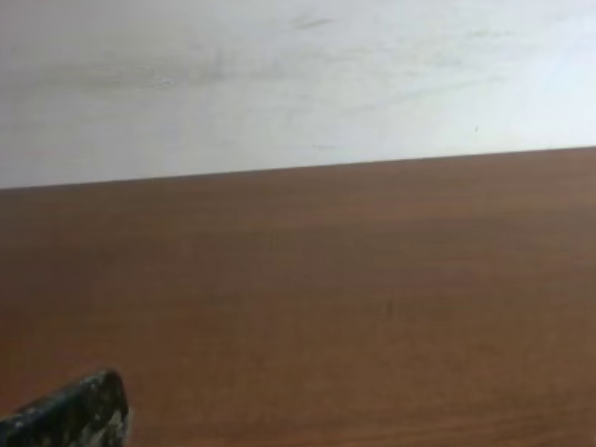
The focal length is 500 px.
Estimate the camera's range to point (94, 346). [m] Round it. 0.39 m
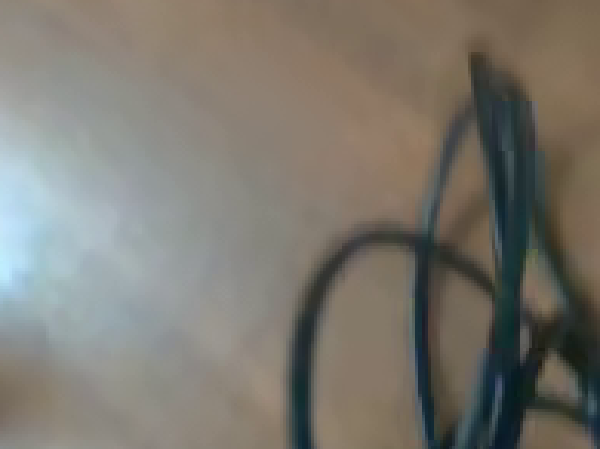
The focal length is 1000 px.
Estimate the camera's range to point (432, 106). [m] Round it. 0.36 m
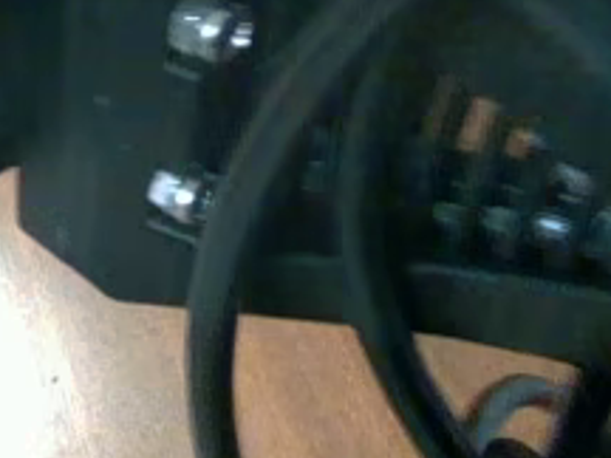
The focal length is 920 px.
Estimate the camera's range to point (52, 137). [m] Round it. 0.10 m
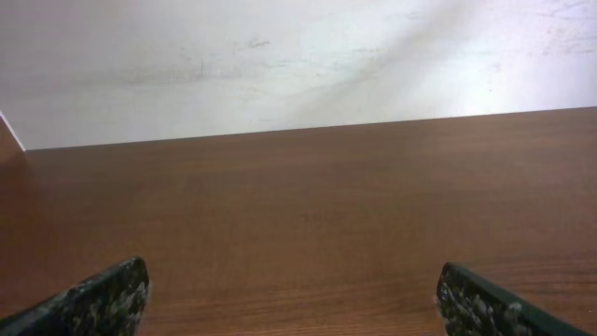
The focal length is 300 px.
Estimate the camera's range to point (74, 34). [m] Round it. 0.53 m
